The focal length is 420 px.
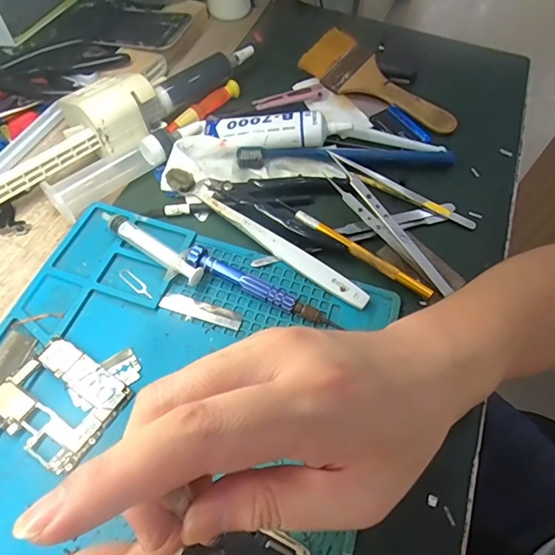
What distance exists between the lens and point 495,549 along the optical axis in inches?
16.05

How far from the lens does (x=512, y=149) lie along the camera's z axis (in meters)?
0.385

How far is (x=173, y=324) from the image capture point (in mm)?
284

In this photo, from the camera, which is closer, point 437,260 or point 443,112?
point 437,260

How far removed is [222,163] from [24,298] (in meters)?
0.186

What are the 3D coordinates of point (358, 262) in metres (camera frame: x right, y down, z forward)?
(0.060, -0.011, 0.309)

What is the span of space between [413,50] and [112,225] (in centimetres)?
38.0

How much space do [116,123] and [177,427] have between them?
29.1 centimetres

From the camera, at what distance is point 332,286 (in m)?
0.295

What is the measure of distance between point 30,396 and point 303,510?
188 mm

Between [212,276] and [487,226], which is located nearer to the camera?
[212,276]

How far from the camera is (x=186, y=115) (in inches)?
14.86

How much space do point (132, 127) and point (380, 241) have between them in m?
0.221

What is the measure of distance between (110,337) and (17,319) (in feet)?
0.204

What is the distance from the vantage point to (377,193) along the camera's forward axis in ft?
1.190

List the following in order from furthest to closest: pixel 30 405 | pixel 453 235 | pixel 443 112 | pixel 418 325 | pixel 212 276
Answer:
pixel 443 112
pixel 453 235
pixel 212 276
pixel 30 405
pixel 418 325

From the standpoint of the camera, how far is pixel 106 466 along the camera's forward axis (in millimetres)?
109

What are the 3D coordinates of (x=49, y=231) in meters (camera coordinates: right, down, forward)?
(-0.177, -0.035, 0.324)

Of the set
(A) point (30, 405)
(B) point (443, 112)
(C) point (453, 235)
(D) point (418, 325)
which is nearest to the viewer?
(D) point (418, 325)

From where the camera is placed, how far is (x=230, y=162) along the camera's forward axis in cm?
36.3

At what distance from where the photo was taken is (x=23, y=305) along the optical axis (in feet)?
0.919

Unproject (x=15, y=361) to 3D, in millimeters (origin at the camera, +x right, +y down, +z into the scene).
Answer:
(-166, 53, 264)

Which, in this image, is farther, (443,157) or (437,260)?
(443,157)
